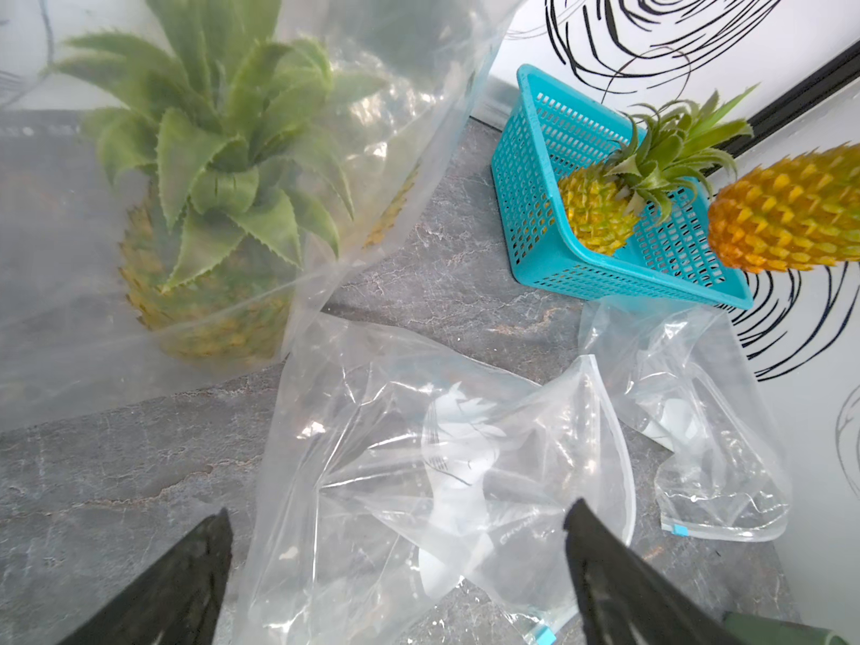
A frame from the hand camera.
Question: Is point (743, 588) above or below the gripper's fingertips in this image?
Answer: below

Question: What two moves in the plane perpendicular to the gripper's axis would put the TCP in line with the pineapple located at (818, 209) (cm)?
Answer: 34.2 to the right; 3.6 up

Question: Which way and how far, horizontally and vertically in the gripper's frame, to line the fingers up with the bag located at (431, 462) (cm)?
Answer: 3.2 to the right; 14.8 down

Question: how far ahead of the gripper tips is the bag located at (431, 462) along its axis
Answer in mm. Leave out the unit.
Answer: 163

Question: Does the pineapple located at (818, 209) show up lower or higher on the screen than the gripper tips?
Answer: higher

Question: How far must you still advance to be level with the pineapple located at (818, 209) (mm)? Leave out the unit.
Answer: 235

